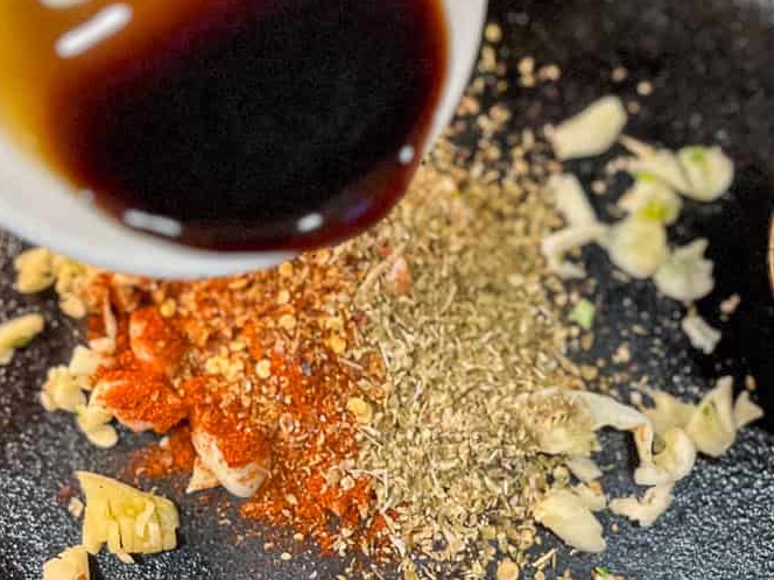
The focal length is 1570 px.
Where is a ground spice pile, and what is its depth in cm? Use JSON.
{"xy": [350, 372], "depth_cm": 24.4}
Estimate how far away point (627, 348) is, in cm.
25.4
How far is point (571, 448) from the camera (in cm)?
24.6
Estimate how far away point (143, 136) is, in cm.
20.7
